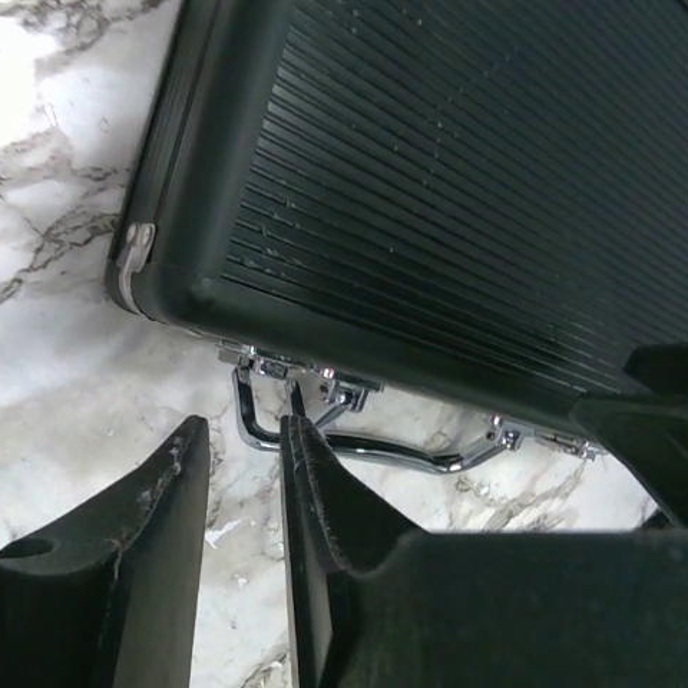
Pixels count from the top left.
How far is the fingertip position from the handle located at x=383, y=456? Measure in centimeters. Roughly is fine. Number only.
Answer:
15
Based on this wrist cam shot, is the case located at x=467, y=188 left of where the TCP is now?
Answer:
no
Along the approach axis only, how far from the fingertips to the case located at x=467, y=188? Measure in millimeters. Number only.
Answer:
97
